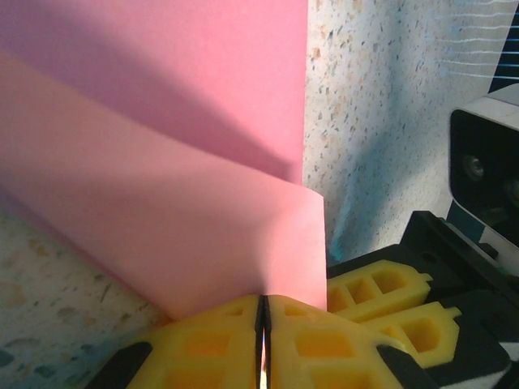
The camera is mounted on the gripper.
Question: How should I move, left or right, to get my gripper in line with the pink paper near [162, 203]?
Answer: left

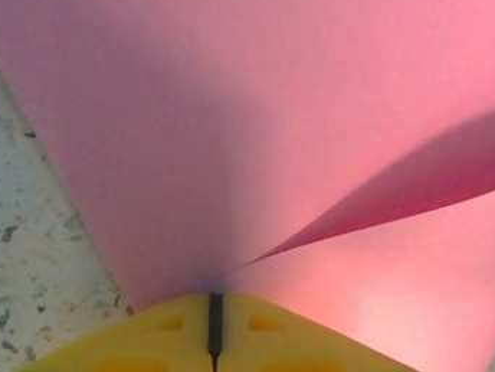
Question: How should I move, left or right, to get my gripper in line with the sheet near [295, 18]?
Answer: right

